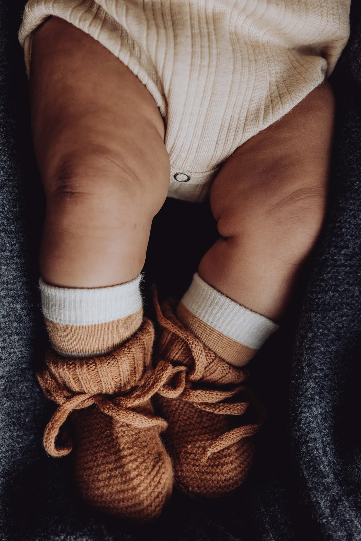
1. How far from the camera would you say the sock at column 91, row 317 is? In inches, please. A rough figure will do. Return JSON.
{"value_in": 13}
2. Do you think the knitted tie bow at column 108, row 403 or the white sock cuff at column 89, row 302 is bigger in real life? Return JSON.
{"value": "knitted tie bow"}
